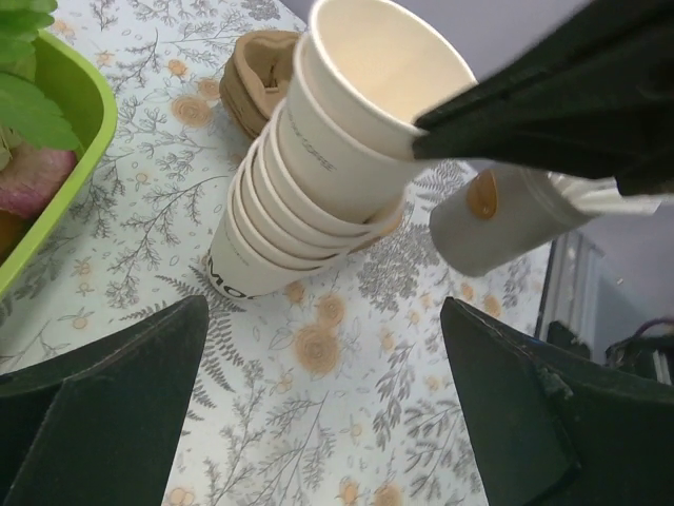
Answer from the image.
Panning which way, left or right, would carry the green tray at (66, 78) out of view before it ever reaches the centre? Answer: right
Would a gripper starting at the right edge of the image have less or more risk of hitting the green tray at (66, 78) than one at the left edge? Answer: less
